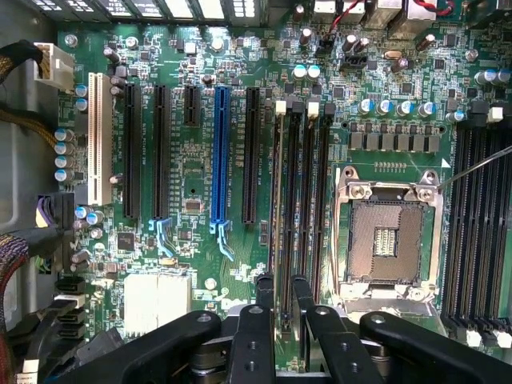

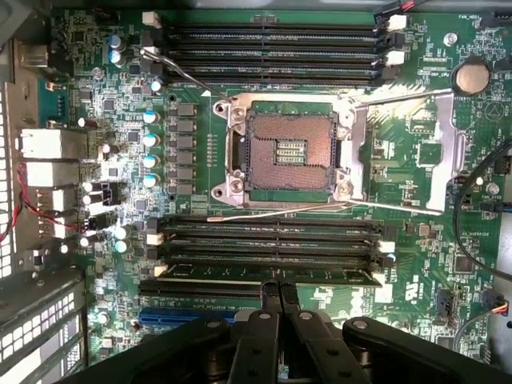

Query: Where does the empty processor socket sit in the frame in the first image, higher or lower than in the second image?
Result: lower
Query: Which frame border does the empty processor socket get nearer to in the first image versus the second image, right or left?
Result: right
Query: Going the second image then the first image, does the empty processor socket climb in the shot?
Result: no
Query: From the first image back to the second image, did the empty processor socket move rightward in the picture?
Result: no
